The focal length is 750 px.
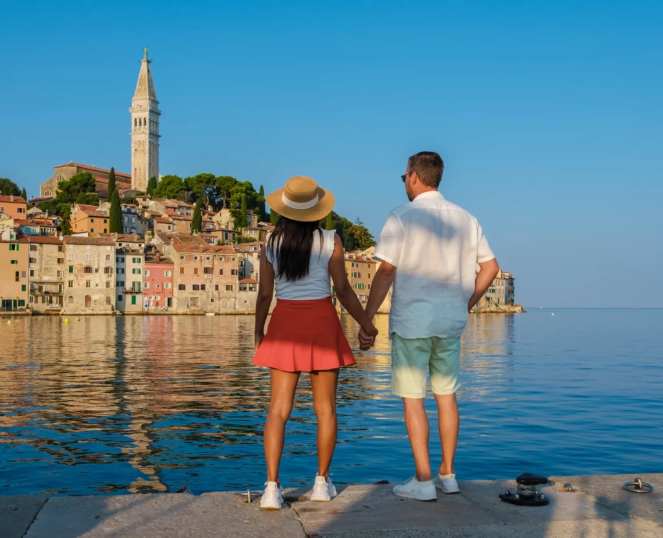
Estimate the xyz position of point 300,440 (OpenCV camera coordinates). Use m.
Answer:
(-0.48, 2.60, 11.37)

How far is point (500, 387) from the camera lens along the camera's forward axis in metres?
20.4

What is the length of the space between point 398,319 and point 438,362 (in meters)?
0.40

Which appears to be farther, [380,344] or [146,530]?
[380,344]

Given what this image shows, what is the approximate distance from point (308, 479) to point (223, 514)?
16.2 ft

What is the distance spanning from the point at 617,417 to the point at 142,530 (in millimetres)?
13159

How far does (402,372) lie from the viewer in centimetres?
483

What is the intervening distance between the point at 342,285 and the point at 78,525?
2085mm

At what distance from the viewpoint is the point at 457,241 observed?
4934 mm

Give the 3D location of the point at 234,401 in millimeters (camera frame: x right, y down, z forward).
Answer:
(-2063, 2816, 15961)

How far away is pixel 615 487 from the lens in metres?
4.85

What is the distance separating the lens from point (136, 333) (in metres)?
48.0

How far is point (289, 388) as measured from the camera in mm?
4801

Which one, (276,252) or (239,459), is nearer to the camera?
(276,252)

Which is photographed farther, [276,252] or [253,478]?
[253,478]

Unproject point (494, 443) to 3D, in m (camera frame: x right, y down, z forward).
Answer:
(2.54, 2.73, 11.67)

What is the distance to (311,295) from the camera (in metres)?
4.82

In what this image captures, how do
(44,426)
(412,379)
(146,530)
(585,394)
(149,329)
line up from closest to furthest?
1. (146,530)
2. (412,379)
3. (44,426)
4. (585,394)
5. (149,329)

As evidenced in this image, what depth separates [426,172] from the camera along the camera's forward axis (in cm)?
495

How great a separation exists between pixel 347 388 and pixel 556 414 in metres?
5.65

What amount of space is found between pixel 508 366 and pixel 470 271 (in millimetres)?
23961

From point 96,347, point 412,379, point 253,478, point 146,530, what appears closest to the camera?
point 146,530

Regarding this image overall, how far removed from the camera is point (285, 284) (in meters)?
4.84
